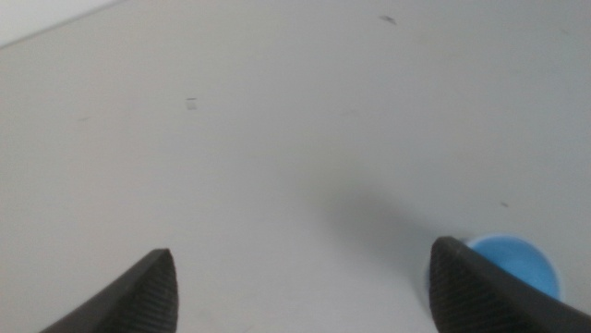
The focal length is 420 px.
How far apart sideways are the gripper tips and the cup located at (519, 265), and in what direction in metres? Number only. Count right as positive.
0.188
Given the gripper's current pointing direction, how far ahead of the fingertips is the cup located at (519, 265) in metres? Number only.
0.202
